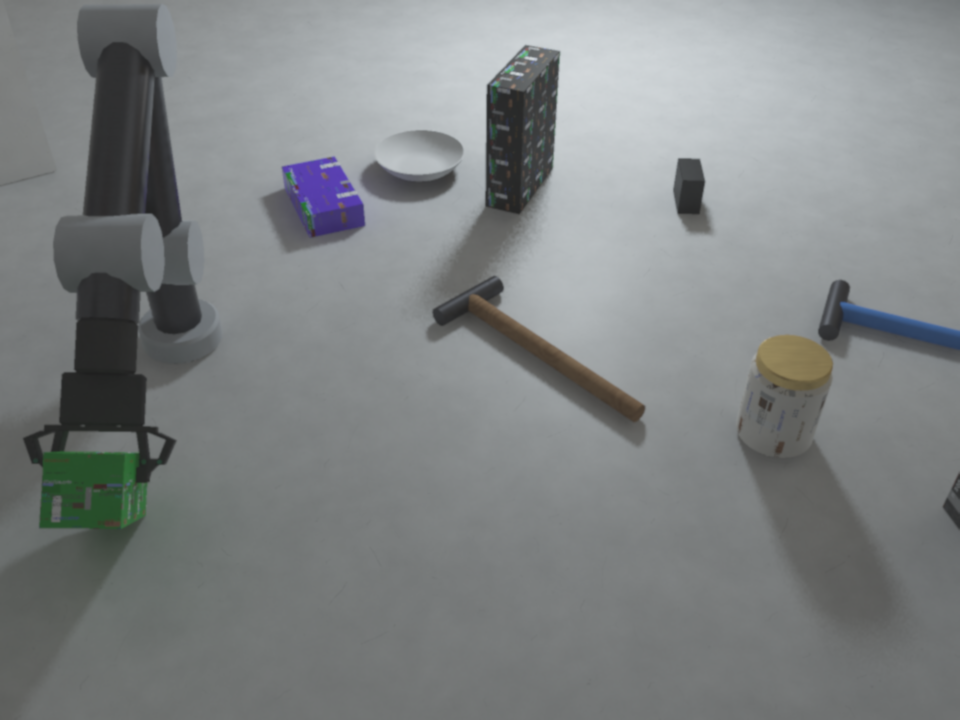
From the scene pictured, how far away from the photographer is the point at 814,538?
3.419ft

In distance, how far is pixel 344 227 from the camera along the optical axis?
1.483 meters

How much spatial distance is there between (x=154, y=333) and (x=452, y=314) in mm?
387

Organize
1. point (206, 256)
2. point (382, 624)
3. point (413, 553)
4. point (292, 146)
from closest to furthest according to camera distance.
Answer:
point (382, 624) < point (413, 553) < point (206, 256) < point (292, 146)

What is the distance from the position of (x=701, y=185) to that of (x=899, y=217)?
32.4 cm

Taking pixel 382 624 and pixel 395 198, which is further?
pixel 395 198

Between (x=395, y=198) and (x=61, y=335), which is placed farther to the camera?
(x=395, y=198)

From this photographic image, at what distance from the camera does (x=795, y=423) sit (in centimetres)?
108.7

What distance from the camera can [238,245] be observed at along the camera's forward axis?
1.456 meters

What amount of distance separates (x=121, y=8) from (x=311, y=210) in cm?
44.9

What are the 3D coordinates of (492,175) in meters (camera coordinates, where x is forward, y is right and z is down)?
(1.498, 0.019, -0.286)

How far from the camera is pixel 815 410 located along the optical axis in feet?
3.549

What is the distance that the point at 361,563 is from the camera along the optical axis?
3.326ft

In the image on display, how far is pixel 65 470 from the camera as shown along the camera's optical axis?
87.7 centimetres

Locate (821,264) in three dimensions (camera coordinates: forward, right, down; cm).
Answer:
(142.7, 50.4, -14.1)

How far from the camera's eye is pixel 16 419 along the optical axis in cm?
117.3

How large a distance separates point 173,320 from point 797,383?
76.0cm
